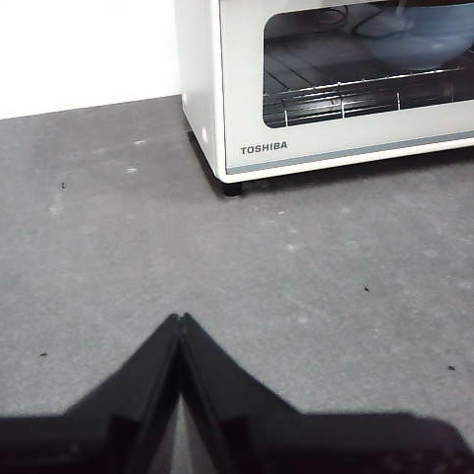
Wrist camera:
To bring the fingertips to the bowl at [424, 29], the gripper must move 196 mm right, 102 mm up and 293 mm forward.
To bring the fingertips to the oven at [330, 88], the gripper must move 125 mm right, 56 mm up and 289 mm forward.
